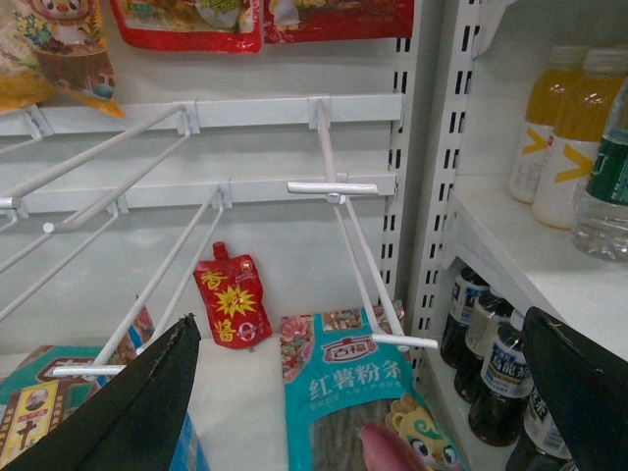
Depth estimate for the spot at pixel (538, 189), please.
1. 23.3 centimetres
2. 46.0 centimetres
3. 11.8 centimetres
2

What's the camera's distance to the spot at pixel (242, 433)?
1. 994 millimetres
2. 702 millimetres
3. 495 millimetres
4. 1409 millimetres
3

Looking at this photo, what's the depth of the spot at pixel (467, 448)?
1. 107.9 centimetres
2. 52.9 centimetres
2

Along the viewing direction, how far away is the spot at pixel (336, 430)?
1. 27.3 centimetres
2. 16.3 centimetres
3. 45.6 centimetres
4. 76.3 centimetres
3

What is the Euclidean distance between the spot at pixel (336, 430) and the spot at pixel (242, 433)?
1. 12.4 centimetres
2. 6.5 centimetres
1

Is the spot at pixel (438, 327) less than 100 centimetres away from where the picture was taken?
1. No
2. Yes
2

